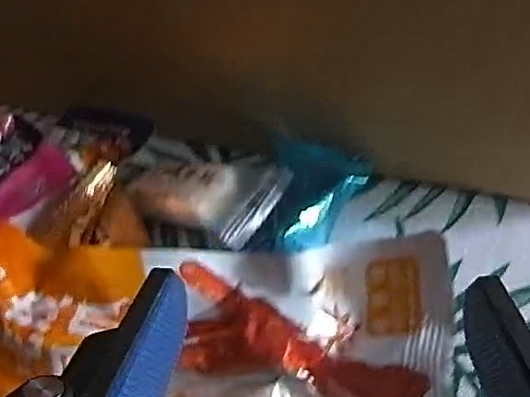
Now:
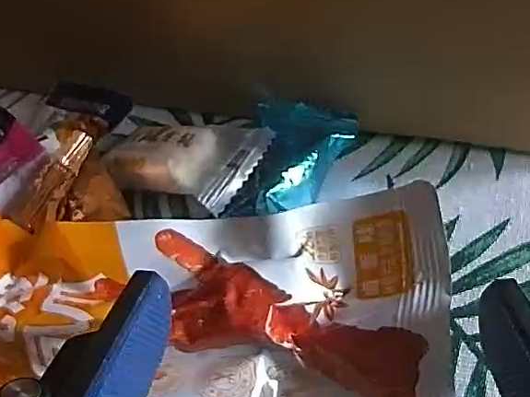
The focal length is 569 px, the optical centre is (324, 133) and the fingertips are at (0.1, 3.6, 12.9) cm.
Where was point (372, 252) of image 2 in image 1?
[382, 292]
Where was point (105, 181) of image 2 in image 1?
[129, 213]
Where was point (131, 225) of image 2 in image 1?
[155, 253]
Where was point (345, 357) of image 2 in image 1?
[353, 389]
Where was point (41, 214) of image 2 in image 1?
[66, 236]
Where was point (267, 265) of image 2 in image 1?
[285, 300]
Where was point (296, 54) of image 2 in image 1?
[314, 99]
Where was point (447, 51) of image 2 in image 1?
[458, 107]
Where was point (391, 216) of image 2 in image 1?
[402, 261]
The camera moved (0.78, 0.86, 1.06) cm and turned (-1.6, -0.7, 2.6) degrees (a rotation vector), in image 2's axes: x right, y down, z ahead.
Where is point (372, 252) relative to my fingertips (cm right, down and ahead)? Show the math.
In image 1: (382, 292)
Lens distortion: too large to triangulate
Estimated depth ≈ 14.0 cm
Right of the camera = (x − centre x) × depth / focal length = (372 − 324) × 14.0 / 569 = 1.2 cm
Down from the camera = (y − centre y) × depth / focal length = (252 − 133) × 14.0 / 569 = 2.9 cm
Offset = (right, down, depth) − fingertips = (1.2, 2.9, 14.0) − (0.1, 3.6, 12.9) = (1.1, -0.7, 1.1) cm
Between the fingers? maybe
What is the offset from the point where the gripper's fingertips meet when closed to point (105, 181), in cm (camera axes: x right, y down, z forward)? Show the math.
In image 1: (129, 213)
Lens distortion: too large to triangulate
Estimated depth ≈ 16.8 cm
Right of the camera ≈ -6.8 cm
Down from the camera ≈ 1.5 cm
Offset = (right, down, depth) − fingertips = (-6.8, 1.5, 16.8) − (0.1, 3.6, 12.9) = (-6.9, -2.1, 3.9) cm
Between the fingers? no
